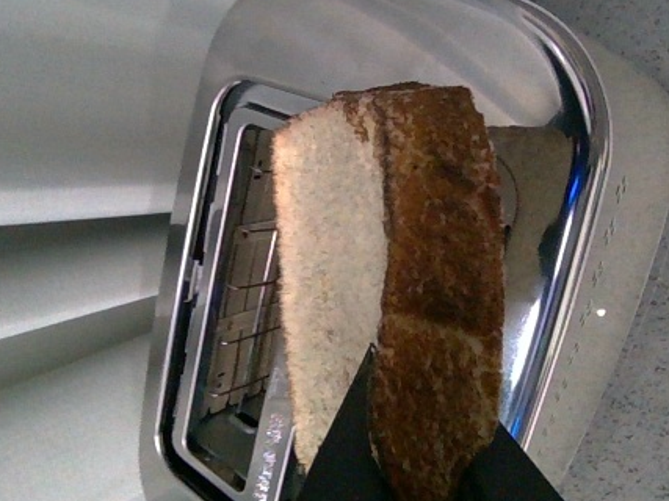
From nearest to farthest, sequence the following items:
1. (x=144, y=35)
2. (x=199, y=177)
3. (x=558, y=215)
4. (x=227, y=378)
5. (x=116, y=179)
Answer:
(x=558, y=215) < (x=199, y=177) < (x=227, y=378) < (x=116, y=179) < (x=144, y=35)

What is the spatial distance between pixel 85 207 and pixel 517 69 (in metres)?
0.209

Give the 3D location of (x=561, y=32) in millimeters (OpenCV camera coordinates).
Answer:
(60, -58, 163)

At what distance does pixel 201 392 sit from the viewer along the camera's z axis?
259 mm

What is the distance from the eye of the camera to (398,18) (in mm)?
183

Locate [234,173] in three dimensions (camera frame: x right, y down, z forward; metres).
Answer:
(-0.037, -0.029, 0.228)

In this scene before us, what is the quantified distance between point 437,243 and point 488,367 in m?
0.016

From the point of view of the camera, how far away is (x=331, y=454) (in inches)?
2.92

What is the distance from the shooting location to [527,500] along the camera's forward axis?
68mm

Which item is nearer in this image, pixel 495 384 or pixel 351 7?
pixel 495 384

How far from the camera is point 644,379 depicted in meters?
0.325

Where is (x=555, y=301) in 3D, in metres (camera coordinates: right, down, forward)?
(0.060, 0.014, 0.169)

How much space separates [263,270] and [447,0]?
0.126 m

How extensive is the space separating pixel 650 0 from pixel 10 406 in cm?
36.6

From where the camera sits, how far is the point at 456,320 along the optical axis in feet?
0.242

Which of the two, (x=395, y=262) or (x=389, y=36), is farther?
(x=389, y=36)

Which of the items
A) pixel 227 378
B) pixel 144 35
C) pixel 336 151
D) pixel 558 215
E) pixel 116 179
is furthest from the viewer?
pixel 144 35

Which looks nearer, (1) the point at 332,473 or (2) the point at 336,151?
(1) the point at 332,473

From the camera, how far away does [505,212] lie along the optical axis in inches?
6.66

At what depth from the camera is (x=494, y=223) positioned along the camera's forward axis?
2.99 inches

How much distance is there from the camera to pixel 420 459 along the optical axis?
7.1 centimetres

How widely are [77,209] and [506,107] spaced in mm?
206
